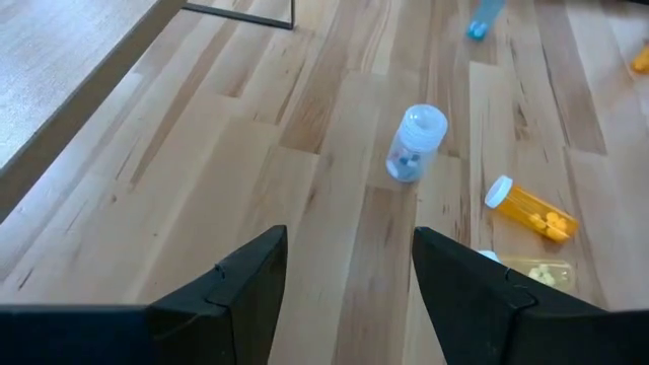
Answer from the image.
Input: How far ahead of your fingertips is the yellow bottle at x=542, y=217, counting only the way the gripper faces?
Output: 0.134 metres.
Input: how far away is the white cap at x=501, y=187 from the camera in this shot
Output: 0.253 metres.
Input: Exercise: find the lateral displacement from the fingertips to the white cap at x=501, y=187.
Output: 0.125 metres to the right.
Input: Is the yellow bottle at x=542, y=217 further left than the gripper is? Reply YES or NO.
Output: NO.
